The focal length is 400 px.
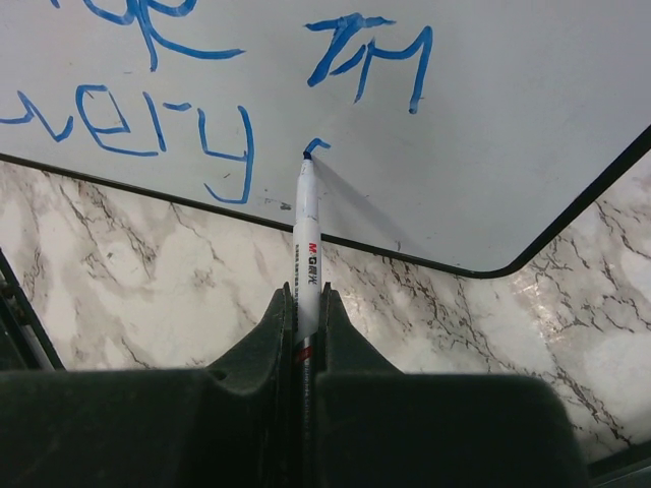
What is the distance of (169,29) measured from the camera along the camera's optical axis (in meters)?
0.127

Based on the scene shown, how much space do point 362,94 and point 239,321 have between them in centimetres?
16.6

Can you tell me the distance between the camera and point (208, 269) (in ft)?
0.818

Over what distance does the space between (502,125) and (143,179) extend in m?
0.159

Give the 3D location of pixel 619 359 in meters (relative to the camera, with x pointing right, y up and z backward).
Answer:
(0.145, -0.056, -0.197)

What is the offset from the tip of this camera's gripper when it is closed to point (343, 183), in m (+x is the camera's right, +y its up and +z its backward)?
(0.012, 0.046, -0.019)

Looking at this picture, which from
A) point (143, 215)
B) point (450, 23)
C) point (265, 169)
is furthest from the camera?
point (143, 215)

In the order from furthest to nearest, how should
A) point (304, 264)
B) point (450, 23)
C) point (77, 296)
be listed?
point (77, 296) > point (304, 264) > point (450, 23)

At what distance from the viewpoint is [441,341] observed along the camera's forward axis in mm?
218

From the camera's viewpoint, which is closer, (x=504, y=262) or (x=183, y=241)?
(x=504, y=262)

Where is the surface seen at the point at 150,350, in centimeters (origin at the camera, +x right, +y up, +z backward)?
(-12.1, -7.1, -27.0)

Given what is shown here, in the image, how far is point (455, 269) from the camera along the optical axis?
7.88 inches

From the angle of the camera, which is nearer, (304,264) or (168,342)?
(304,264)

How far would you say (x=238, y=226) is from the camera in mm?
240

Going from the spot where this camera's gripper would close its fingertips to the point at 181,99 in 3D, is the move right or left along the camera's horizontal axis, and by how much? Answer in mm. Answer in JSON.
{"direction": "left", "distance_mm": 49}

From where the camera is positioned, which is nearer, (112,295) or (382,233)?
(382,233)

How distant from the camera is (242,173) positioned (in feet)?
0.574

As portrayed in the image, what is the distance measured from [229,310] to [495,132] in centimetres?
18.3

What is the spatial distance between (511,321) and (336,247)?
101mm

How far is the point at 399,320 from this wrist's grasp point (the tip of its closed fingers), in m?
0.089

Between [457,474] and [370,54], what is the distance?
0.390 ft

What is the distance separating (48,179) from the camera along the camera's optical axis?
272 millimetres

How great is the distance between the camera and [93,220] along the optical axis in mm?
267

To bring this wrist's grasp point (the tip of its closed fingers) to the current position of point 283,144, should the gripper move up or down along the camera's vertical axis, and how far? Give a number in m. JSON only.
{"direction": "up", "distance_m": 0.059}

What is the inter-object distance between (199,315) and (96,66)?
0.157 m

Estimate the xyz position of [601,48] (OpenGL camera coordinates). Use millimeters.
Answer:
(74, 53, -106)

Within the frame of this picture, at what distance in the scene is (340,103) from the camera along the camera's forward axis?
0.137 m
